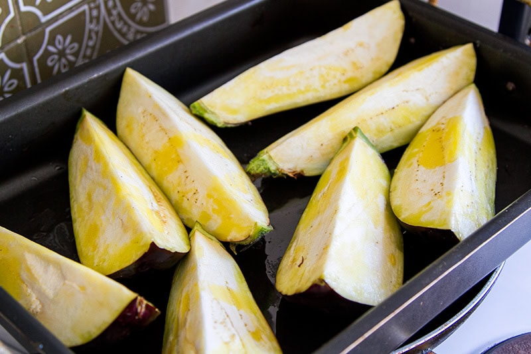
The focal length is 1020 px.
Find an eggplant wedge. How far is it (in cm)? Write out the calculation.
Position in the image: (372, 115)
Edge pixels: (252, 175), (475, 59)
Size in the image = sqrt((475 - 252)^2 + (175 - 59)^2) = 251 px
Actual size ≈ 16.0 cm
Distance from the camera = focal length * actual size / size in the image = 1020 * 16.0 / 251 = 65.0 cm
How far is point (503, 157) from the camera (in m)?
0.646
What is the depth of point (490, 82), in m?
0.677
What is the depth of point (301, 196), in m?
0.622
